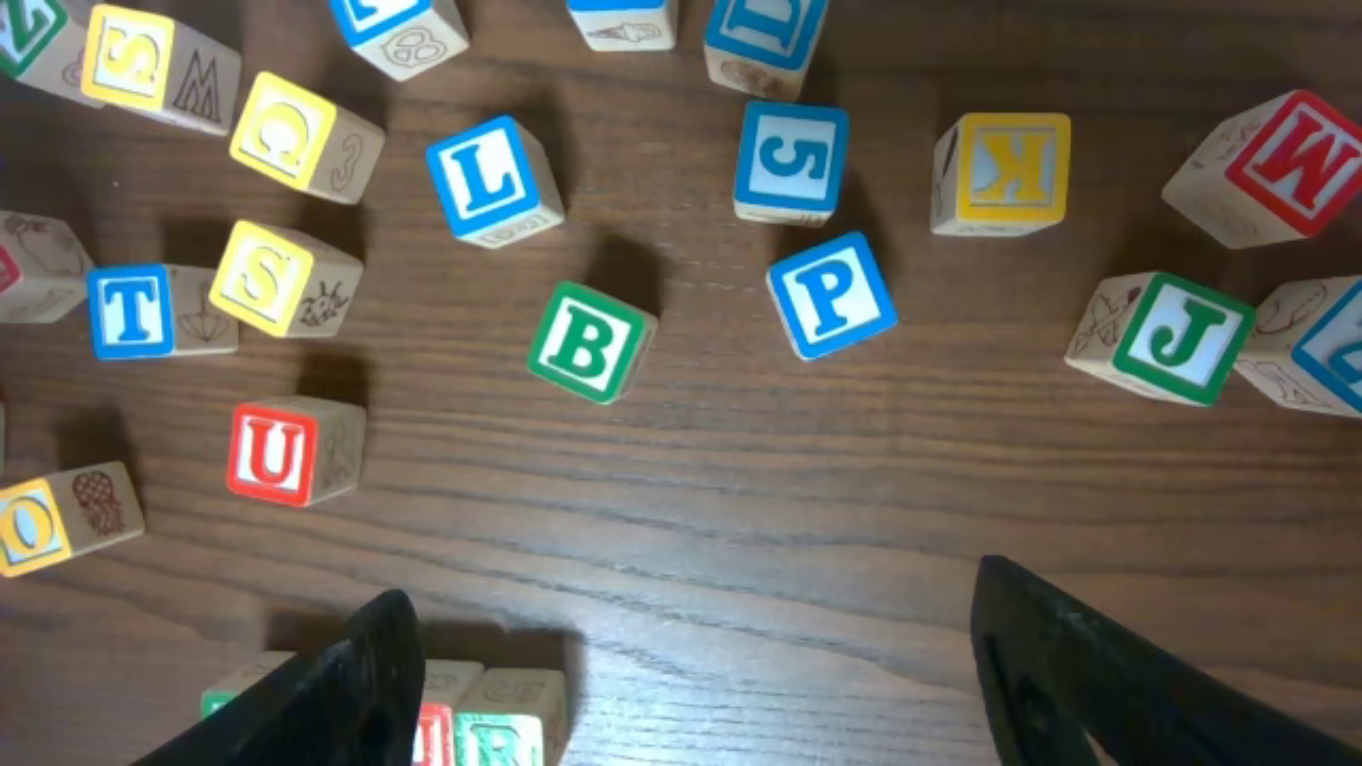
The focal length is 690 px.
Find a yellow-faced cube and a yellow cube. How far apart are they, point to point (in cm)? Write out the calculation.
Yellow-faced cube: pixel (305, 141), depth ≈ 21.8 cm
Yellow cube: pixel (158, 71), depth ≈ 22.2 cm
Difference across the image ≈ 5.6 cm
Depth difference = 22.2 - 21.8 = 0.4 cm
Distance = sqrt(difference across the image^2 + depth difference^2) = sqrt(5.6^2 + 0.4^2) = 5.6 cm
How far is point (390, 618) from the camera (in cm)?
8.7
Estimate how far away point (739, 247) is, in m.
0.234
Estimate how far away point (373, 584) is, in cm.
25.8
